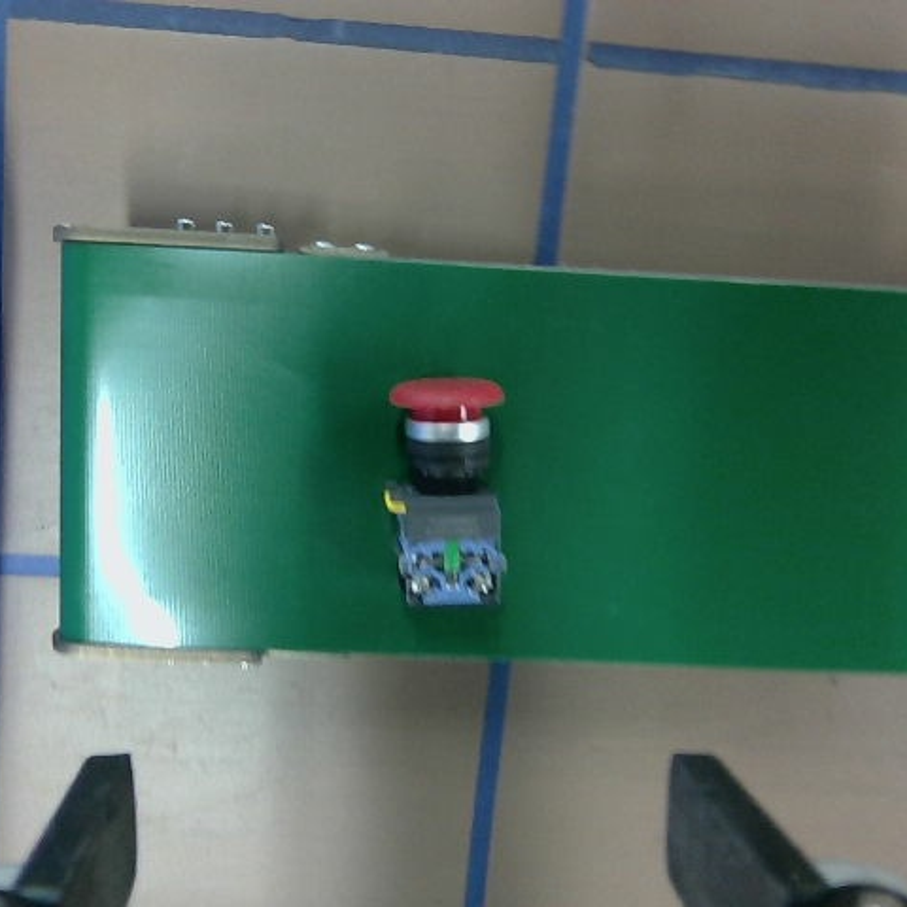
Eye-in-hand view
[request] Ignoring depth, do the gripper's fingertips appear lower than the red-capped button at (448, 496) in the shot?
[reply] yes
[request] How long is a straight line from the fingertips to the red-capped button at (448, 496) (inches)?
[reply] 6.4 inches
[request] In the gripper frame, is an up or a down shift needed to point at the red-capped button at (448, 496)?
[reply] up
